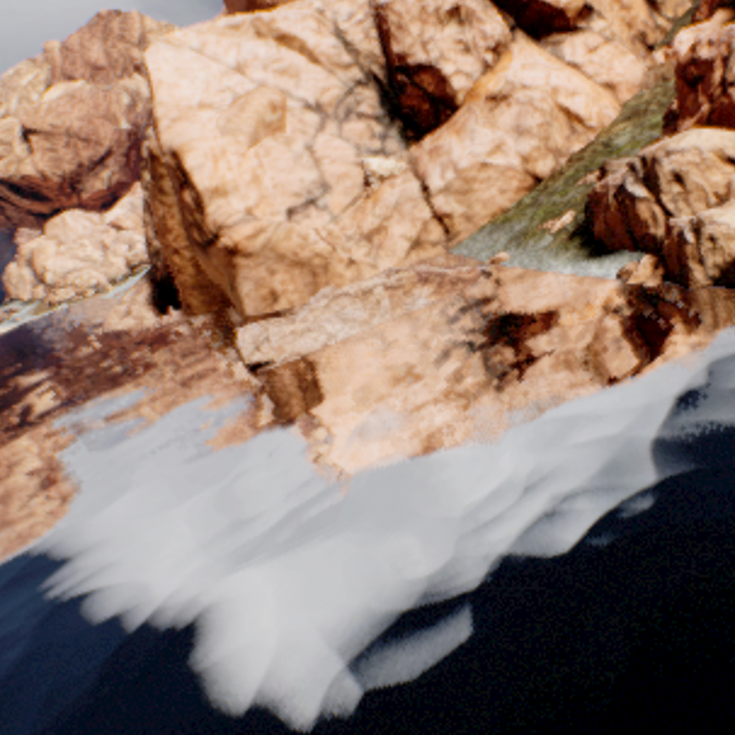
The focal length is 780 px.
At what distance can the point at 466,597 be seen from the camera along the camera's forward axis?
14.9m

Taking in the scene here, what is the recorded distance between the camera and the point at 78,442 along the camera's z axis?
120ft

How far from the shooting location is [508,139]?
50558 millimetres

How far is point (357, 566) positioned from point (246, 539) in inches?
176

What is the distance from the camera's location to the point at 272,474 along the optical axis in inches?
968

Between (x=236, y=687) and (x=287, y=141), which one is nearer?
(x=236, y=687)

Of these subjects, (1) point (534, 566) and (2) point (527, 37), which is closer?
(1) point (534, 566)

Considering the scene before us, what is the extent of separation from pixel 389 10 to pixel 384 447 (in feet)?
150

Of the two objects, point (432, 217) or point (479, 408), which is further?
point (432, 217)

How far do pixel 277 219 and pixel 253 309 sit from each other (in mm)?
7161

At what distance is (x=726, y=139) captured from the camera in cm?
2911

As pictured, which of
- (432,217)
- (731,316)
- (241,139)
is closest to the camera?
(731,316)

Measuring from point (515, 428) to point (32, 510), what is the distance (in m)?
18.3

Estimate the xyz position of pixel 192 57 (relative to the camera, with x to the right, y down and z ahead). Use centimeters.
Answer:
(-1225, -2252, 5803)

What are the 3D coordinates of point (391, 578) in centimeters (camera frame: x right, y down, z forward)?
(59, 440, 1654)

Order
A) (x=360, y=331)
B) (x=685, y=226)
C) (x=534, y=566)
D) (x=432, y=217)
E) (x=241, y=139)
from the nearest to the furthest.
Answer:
(x=534, y=566)
(x=685, y=226)
(x=360, y=331)
(x=432, y=217)
(x=241, y=139)

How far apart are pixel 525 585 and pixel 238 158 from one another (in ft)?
153

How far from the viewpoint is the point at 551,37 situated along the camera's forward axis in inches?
2285

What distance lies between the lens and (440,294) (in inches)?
1516

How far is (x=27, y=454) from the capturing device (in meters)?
37.9

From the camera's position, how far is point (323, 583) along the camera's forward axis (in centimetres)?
1742

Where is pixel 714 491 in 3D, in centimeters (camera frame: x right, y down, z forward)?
(699, 249, 1483)

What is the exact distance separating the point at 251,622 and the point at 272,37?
52.6m
